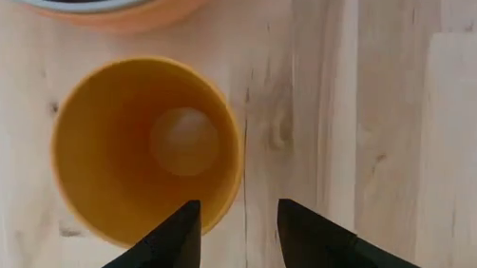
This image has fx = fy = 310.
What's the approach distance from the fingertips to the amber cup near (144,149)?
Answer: Around 10.6 cm.
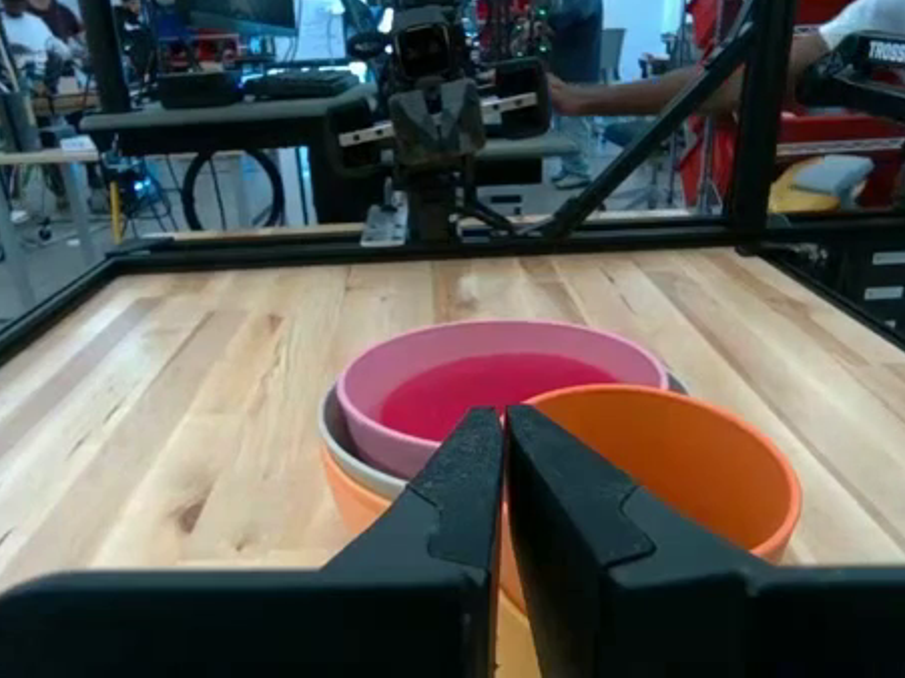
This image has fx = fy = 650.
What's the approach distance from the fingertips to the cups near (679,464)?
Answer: Around 7.1 cm.
